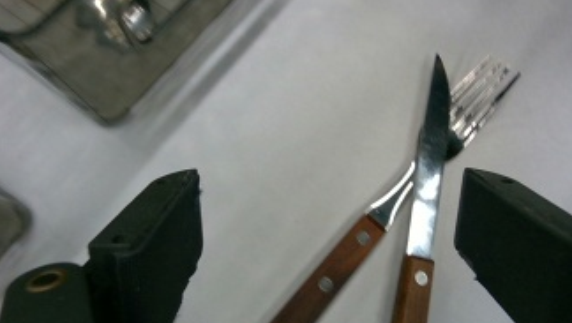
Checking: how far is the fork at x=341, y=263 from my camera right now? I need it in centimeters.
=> 17.0 centimeters.
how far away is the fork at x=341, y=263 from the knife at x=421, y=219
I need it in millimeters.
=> 45 millimeters.
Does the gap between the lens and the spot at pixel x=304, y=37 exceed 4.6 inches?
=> Yes.
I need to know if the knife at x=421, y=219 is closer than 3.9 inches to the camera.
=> No.
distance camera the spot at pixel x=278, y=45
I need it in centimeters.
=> 21.2 centimeters.
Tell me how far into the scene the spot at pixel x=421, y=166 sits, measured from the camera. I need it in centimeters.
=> 18.8 centimeters.
